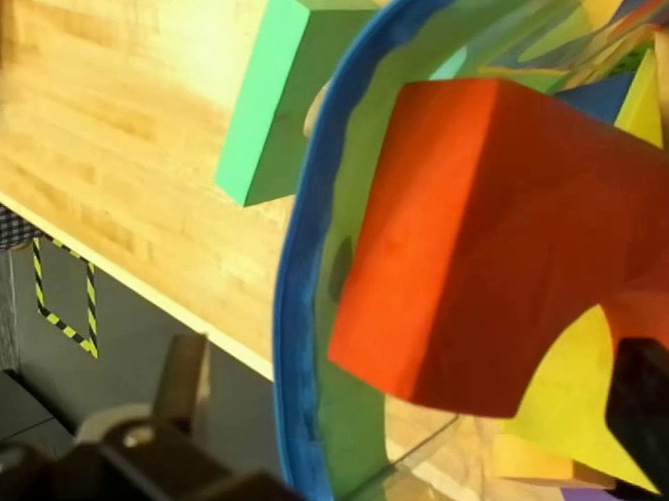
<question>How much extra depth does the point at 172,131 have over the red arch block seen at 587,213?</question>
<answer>19.8 in</answer>
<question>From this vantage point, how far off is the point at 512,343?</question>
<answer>6.9 in</answer>
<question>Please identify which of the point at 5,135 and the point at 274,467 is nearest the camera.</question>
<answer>The point at 5,135</answer>
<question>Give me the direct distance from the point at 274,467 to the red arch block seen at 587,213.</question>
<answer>87.3 in</answer>
